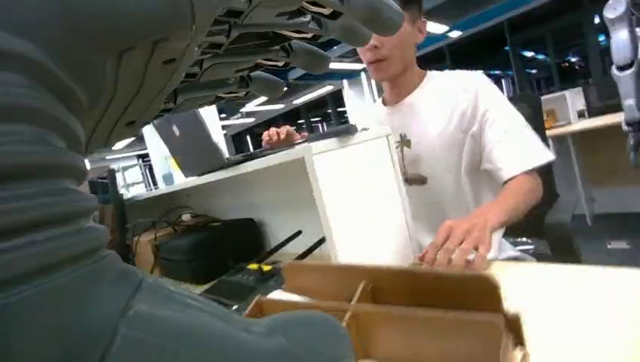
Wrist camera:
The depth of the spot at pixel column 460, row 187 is 28.8 in.
